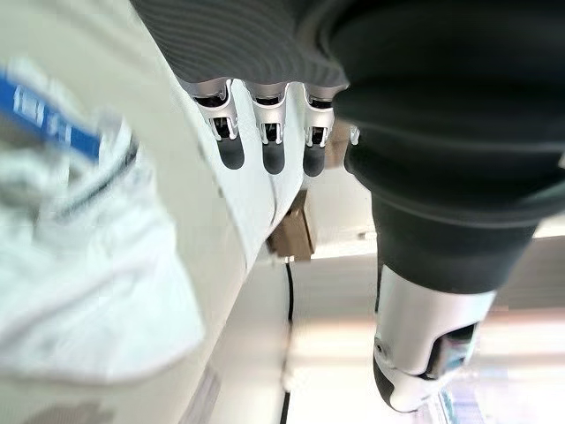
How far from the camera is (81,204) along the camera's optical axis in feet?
0.821

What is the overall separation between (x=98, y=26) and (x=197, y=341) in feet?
1.419

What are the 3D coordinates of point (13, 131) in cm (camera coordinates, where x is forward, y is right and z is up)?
(23.0, -23.4, 8.1)

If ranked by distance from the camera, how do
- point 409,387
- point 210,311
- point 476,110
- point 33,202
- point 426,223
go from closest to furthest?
point 476,110 < point 426,223 < point 409,387 < point 33,202 < point 210,311

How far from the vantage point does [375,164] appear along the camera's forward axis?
0.234ft

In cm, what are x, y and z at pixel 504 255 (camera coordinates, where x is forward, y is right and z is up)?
(7.3, 5.6, -0.8)

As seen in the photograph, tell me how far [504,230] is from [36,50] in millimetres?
399

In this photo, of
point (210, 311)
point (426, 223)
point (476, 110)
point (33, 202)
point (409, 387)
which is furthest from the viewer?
point (210, 311)

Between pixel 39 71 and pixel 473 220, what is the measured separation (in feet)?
1.244

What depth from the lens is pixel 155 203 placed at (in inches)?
12.67

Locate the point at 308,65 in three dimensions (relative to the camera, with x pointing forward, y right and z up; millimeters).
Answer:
(70, 4, 41)

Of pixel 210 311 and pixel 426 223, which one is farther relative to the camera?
pixel 210 311

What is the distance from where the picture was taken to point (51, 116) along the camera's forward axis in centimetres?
25.5

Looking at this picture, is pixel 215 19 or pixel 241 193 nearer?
pixel 215 19

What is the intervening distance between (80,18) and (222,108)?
0.350 m

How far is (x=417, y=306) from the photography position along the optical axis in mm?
96

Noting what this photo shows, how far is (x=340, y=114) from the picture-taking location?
0.069m

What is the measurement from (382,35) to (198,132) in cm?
53.9

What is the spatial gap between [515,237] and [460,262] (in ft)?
0.045

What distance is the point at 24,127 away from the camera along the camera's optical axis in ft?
0.770

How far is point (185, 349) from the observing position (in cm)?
38.8

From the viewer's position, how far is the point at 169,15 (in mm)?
67

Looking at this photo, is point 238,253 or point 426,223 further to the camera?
point 238,253
